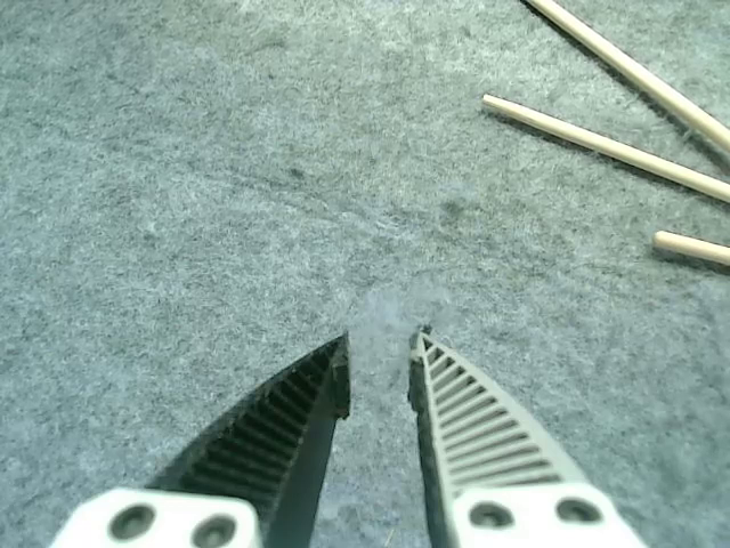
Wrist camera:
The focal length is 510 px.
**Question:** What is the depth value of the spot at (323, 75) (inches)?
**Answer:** Approx. 8.5 in

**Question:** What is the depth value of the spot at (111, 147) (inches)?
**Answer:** Approx. 8.4 in

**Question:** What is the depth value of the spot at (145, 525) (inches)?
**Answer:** Approx. 2.9 in

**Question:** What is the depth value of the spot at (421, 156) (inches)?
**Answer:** Approx. 7.8 in

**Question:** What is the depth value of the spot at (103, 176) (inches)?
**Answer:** Approx. 8.3 in

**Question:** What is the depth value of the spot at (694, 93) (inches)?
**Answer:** Approx. 7.7 in

